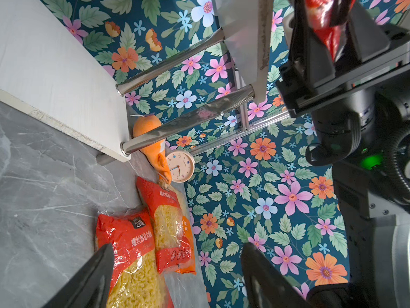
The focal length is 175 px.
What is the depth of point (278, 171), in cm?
81.1
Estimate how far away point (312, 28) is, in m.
0.151
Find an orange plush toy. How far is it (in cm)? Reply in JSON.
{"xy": [154, 154], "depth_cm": 56.7}
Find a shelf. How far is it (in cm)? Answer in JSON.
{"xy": [34, 62], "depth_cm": 23.2}
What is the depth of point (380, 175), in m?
0.209
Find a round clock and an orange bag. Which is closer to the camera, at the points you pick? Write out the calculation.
Round clock: at (180, 165), depth ~ 69.5 cm
Orange bag: at (184, 241), depth ~ 49.2 cm
Comparison: 49.2 < 69.5
Closer: orange bag
